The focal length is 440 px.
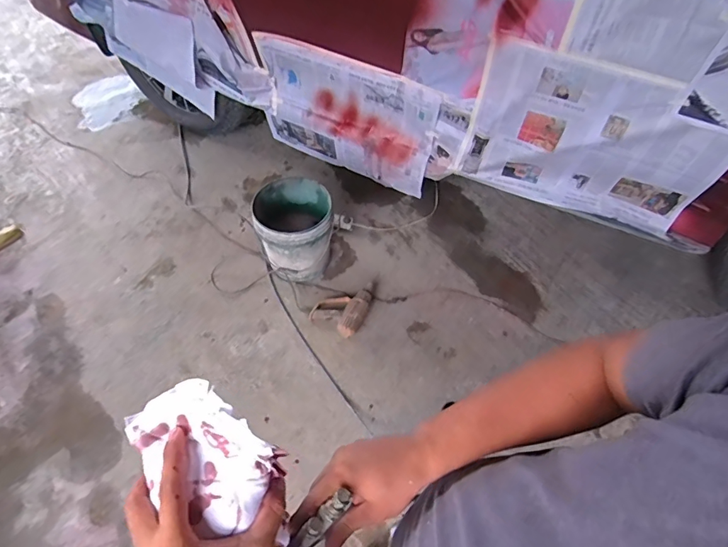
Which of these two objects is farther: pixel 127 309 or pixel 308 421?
pixel 127 309

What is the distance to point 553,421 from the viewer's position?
1.400 feet

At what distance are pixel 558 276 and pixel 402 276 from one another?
0.751 metres

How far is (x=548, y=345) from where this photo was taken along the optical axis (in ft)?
5.839

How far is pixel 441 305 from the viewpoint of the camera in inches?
71.52

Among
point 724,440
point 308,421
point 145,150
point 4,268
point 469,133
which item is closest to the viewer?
point 724,440

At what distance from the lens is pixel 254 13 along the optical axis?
1723 mm

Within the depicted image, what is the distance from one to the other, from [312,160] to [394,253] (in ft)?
2.232

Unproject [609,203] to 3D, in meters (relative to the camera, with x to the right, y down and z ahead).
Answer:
(0.950, -0.272, 1.687)

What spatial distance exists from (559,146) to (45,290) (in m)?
2.101

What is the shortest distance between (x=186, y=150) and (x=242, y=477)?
249.5 centimetres

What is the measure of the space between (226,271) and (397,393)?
0.906 meters

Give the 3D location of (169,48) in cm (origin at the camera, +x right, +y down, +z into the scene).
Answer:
(-88.6, -102.4, 198.0)

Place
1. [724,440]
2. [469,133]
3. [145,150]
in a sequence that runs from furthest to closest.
[145,150] > [469,133] > [724,440]

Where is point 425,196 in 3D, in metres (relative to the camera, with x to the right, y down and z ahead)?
(0.300, -0.377, 2.130)

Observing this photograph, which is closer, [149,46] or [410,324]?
[410,324]

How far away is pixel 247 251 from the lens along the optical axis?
1959 millimetres

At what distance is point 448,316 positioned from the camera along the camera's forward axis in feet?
5.859

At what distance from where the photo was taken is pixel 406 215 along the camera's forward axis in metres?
2.121

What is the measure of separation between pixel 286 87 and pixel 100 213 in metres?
1.054

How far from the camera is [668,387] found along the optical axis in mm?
332

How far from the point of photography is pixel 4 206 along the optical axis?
2132 mm

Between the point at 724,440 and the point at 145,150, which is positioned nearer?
the point at 724,440
